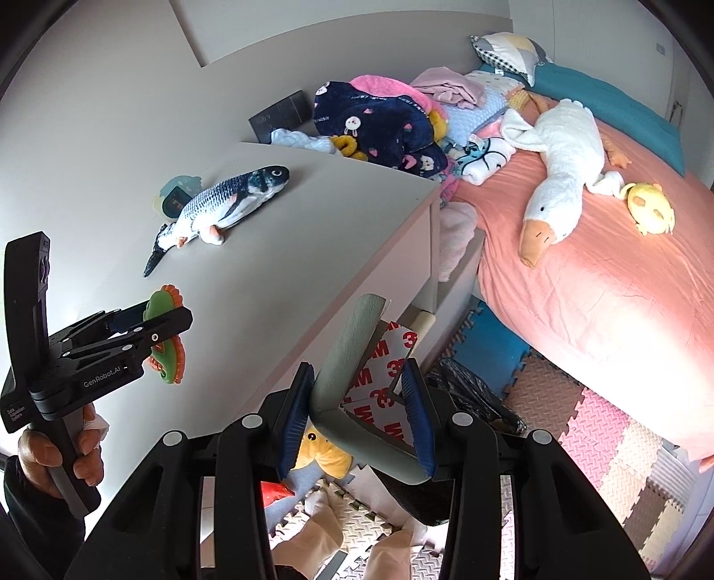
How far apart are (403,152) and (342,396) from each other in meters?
0.513

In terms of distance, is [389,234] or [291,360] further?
[389,234]

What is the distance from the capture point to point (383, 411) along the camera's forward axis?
4.39 inches

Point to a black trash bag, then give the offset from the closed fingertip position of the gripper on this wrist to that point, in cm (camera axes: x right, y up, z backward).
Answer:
(469, 393), offset (31.0, -22.3, -56.1)

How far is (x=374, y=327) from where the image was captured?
0.115 m

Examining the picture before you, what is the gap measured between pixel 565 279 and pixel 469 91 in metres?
0.568

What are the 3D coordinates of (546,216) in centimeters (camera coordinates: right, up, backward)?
(42.0, 18.8, -48.4)

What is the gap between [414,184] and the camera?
30.0cm

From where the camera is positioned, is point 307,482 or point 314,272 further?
point 307,482

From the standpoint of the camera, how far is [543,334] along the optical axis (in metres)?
0.710

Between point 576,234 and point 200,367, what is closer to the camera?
point 200,367

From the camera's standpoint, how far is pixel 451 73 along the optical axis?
0.622m

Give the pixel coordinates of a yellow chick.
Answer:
(649, 210)

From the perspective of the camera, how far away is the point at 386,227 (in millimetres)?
273

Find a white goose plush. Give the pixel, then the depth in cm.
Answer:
[562, 165], 52.6 cm

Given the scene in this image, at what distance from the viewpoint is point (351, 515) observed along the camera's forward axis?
0.694 meters

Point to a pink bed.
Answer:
(603, 268)

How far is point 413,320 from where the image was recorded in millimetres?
562

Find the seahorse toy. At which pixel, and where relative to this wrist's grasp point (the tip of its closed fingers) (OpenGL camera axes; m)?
[170, 359], offset (-0.140, -0.007, -0.036)

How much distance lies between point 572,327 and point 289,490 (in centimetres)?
105.2

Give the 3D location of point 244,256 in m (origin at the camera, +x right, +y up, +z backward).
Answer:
(-0.133, 0.052, -0.300)

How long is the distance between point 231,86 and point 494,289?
2.898 feet
